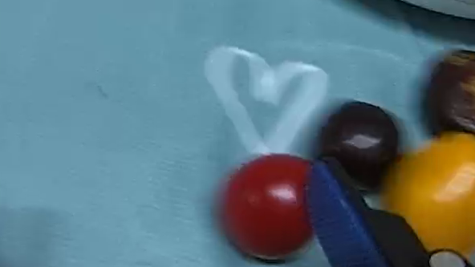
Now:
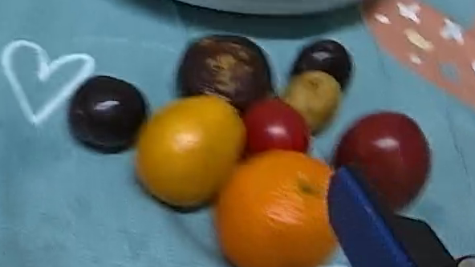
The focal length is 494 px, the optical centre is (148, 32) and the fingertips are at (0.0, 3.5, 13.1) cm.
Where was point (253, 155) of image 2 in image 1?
out of view
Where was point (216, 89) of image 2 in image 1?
[474, 121]
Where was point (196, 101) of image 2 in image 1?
[459, 137]
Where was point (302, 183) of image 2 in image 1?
out of view
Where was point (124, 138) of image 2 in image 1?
[373, 178]
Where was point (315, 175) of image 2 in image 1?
out of view
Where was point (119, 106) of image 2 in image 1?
[381, 143]
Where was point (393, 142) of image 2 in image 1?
out of view
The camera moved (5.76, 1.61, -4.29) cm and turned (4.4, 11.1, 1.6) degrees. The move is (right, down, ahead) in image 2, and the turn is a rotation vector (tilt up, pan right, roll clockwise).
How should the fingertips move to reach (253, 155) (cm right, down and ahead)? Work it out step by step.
Match in image 1: out of view, so can't triangulate
Depth ≈ 18.0 cm
Right of the camera ≈ 4.0 cm
Down from the camera ≈ 4.7 cm
From the fingertips = (right, down, depth) − fingertips = (4.0, 4.7, 18.0) − (0.0, 3.5, 13.1) = (4.0, 1.2, 4.9) cm
Would the fingertips close on that exact spot? no
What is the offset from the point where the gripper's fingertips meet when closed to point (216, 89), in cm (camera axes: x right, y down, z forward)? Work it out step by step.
Match in image 1: (474, 121)
Lens distortion: too large to triangulate
Depth ≈ 20.0 cm
Right of the camera = (x − centre x) × depth / focal length = (216 − 148) × 20.0 / 494 = 2.8 cm
Down from the camera = (y − centre y) × depth / focal length = (89 − 32) × 20.0 / 494 = 2.3 cm
From the fingertips = (right, down, depth) − fingertips = (2.8, 2.3, 20.0) − (0.0, 3.5, 13.1) = (2.8, -1.2, 6.9) cm
Would the fingertips close on that exact spot? no
